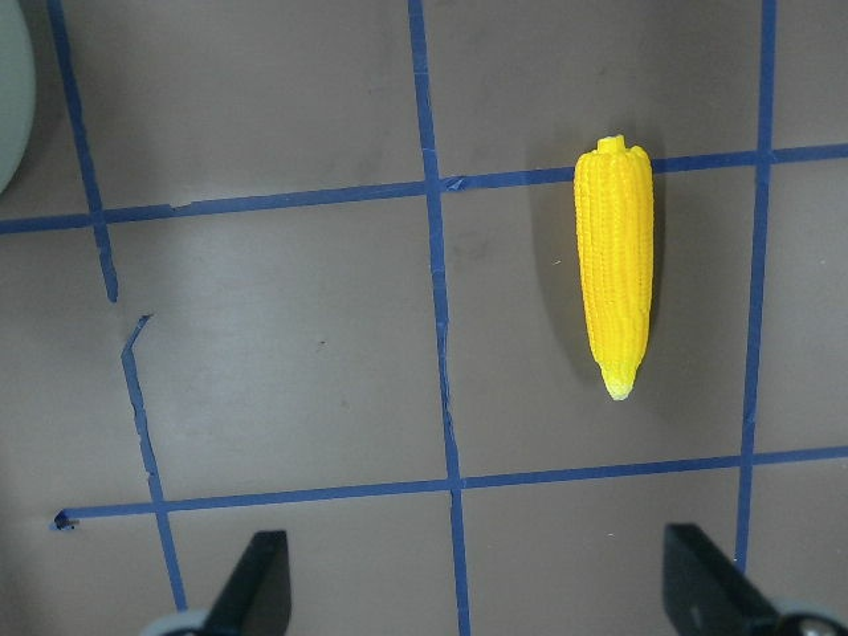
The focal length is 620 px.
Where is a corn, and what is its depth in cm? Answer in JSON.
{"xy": [614, 188], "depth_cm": 39.6}
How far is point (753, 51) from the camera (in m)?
0.42
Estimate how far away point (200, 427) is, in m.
0.49
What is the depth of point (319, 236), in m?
0.45
